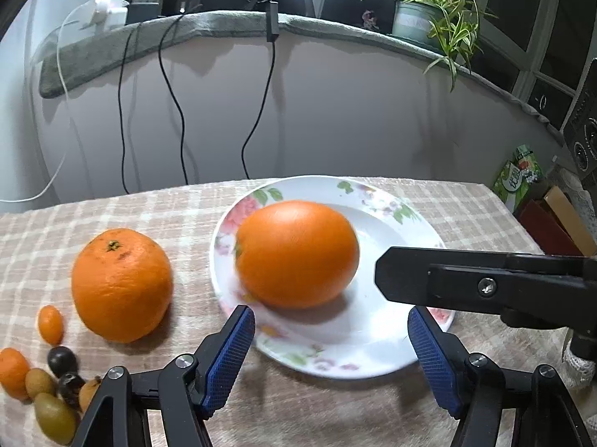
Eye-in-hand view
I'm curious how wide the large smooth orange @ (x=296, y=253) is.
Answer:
approximately 7.1 centimeters
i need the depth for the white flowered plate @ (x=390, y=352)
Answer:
approximately 13.7 centimeters
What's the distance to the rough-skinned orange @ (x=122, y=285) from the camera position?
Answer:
approximately 10.3 centimeters
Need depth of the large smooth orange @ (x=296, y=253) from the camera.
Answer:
approximately 12.6 centimeters
